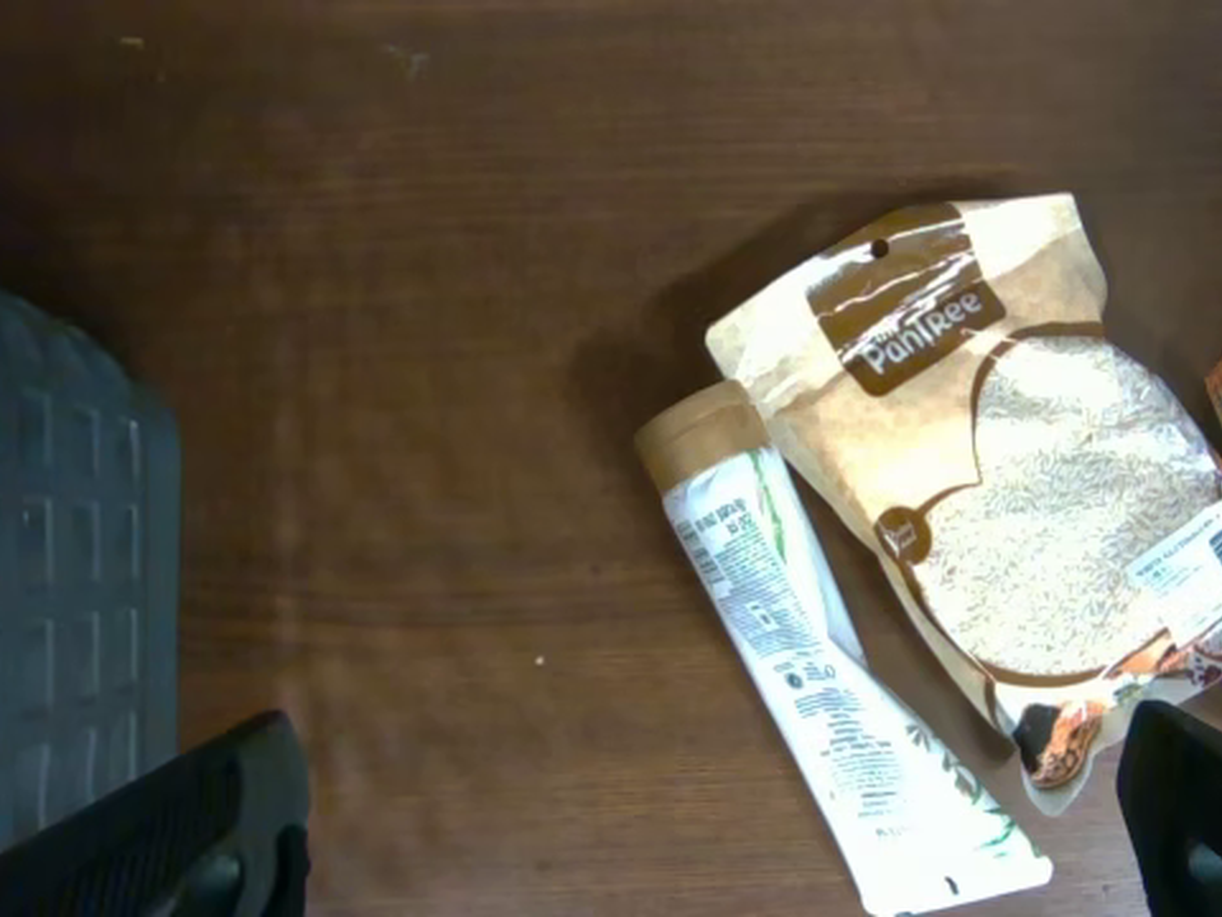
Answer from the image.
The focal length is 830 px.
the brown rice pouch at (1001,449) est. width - 13.2 cm
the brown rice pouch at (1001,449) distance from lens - 33.0 cm
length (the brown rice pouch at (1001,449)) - 22.4 cm
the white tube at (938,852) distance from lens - 30.1 cm
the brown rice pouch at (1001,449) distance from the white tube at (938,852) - 15.4 cm
